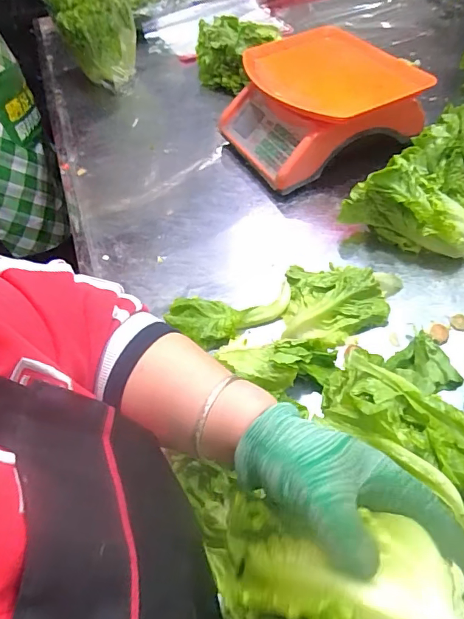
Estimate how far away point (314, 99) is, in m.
0.72
